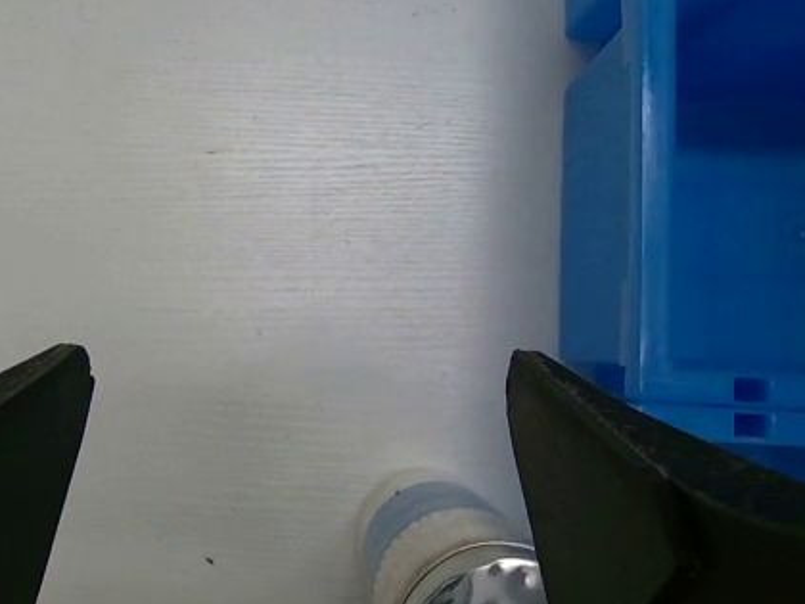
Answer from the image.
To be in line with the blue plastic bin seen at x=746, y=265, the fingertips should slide 7.9 in right.
